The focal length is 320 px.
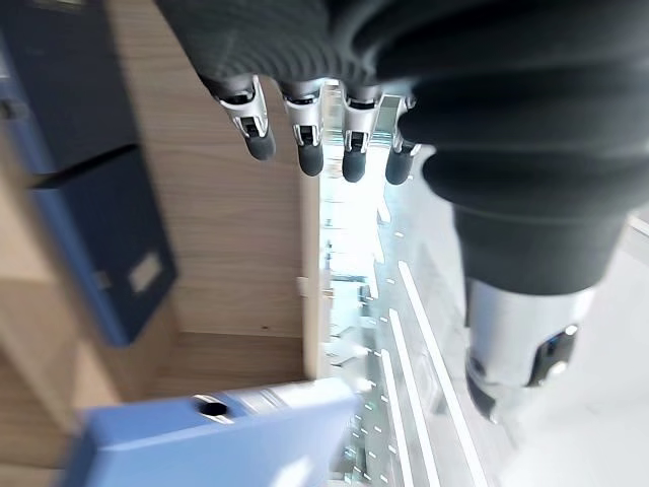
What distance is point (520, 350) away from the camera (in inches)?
2.90

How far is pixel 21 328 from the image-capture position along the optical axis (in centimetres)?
39.5

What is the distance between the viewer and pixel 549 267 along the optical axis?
0.200ft

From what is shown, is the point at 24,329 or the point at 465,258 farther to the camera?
the point at 24,329

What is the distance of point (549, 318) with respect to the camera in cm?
6.7

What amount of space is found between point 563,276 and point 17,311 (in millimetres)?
539

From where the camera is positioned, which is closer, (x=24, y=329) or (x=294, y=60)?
(x=294, y=60)

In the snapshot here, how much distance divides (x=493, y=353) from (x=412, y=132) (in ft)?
0.183

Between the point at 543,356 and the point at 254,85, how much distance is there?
12.4 cm

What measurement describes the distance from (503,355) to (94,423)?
14.1 cm

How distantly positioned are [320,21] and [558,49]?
42 mm

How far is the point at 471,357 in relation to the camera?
86 mm

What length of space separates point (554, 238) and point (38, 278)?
1.778 ft

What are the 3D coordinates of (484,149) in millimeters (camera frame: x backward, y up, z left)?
(-57, 20, -28)

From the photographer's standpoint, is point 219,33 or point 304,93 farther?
point 304,93

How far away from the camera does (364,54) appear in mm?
65

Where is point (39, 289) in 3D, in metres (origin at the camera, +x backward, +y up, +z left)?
(-0.410, -0.036, 0.375)

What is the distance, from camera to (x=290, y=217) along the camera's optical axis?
66.8cm

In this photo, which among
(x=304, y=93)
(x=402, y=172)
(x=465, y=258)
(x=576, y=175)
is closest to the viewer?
(x=576, y=175)

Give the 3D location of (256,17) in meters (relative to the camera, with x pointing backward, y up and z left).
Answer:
(-0.064, 0.049, 0.015)

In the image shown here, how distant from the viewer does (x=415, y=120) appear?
63 millimetres

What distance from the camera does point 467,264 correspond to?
0.240 ft

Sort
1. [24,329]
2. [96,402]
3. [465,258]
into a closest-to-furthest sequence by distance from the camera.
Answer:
[465,258]
[24,329]
[96,402]
